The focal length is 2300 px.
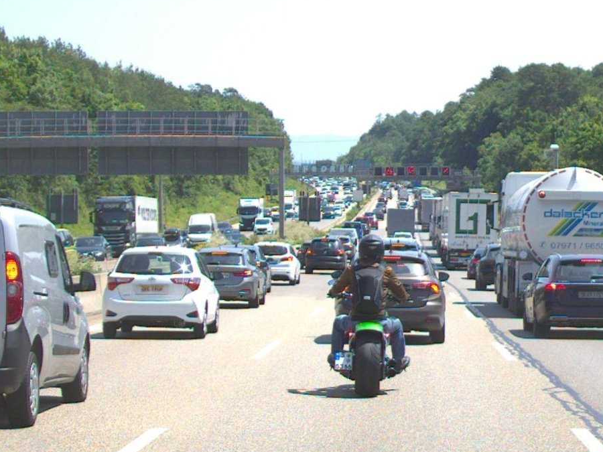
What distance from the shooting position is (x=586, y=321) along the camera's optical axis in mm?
39654

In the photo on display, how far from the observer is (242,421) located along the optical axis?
1958 centimetres

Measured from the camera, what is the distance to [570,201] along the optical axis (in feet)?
166

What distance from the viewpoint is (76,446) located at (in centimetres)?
1740

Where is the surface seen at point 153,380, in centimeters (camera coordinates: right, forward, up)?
(-164, 2548, -170)

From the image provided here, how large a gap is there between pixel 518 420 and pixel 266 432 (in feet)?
8.49

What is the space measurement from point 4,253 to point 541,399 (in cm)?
673

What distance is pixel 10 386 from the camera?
18248mm

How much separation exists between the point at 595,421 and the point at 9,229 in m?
5.41

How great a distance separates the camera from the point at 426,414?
67.2 ft

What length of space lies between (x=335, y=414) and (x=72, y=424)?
2.45m

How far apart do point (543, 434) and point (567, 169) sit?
32370 mm

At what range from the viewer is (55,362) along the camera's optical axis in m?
19.4

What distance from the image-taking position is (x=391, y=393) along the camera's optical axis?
22757mm

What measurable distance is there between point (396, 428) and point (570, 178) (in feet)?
106

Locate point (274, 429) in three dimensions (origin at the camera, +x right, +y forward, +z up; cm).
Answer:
(-22, 1889, -166)

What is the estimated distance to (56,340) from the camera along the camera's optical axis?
757 inches

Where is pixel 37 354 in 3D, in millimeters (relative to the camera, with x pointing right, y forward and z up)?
(-2119, 18526, -1024)
